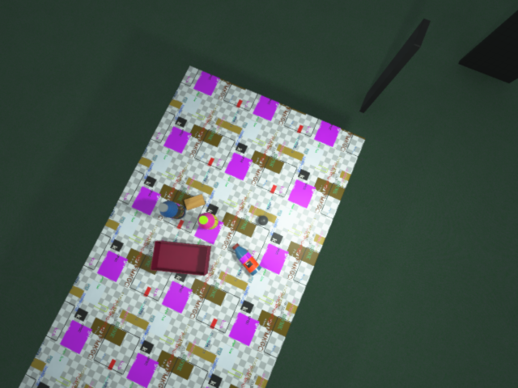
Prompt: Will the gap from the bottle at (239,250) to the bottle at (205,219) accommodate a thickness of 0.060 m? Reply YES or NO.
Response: YES

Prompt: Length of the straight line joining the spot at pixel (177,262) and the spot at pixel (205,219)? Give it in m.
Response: 0.270 m

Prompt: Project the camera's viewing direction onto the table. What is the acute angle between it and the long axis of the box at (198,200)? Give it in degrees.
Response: 72°

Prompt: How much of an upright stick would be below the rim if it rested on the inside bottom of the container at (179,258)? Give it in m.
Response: 0.061 m

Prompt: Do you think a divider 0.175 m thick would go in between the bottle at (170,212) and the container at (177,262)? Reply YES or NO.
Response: NO

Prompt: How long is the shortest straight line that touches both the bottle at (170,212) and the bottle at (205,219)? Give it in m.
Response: 0.084 m

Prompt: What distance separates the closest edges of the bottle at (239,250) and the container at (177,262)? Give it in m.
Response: 0.087 m

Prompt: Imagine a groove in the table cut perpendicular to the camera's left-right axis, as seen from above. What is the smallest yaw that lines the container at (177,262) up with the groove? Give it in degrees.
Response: 83°

